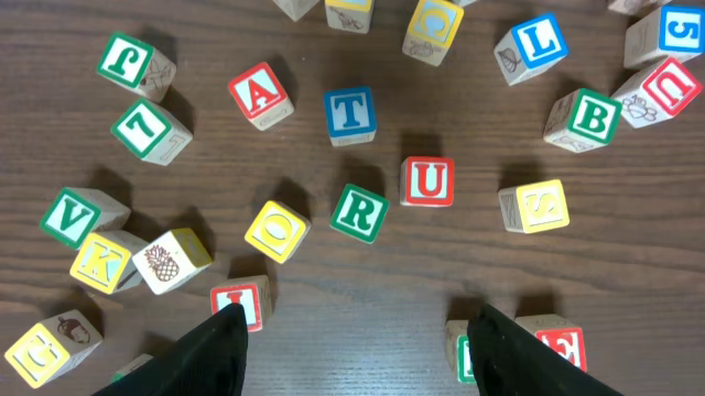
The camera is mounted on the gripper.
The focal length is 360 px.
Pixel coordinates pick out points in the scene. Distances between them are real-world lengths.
### So how far is pixel column 637, row 376 from pixel column 458, row 158?
199 mm.

### Tell me the distance from the camera to pixel column 76, row 330.
235 mm.

### What's the distance from my viewpoint to pixel column 242, row 190?
254 mm.

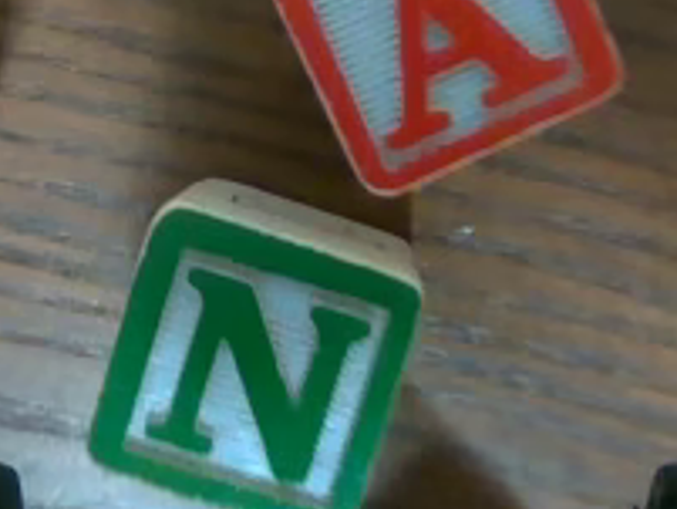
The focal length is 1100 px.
### So how far is pixel column 341, row 176 from pixel column 446, row 463?
41 mm.

### Tell me the distance from the camera to pixel column 291, row 170.
143 mm.

### What's the distance from my viewpoint to pixel column 581, row 436?
148 mm.

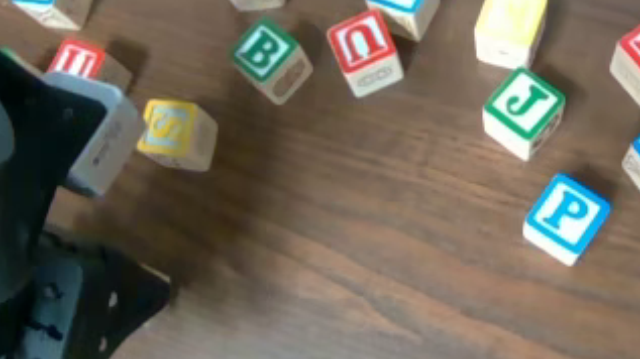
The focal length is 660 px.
### So how far is pixel column 215, row 115 from pixel column 523, row 222?
189 mm.

### Tell me the distance from the camera to pixel column 215, row 115.
399 mm.

### What's the distance from my viewpoint to pixel column 305, row 337?
345 mm.

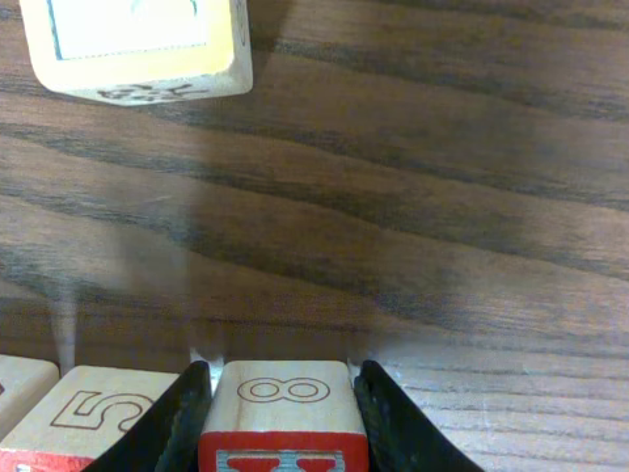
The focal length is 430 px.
### So how far is pixel column 163, row 91 from pixel column 209, row 275?
43 mm.

### Tell me the distance from the camera to pixel column 541, row 447.
112 mm.

### What's the distance from my viewpoint to pixel column 384, row 60?
90 mm.

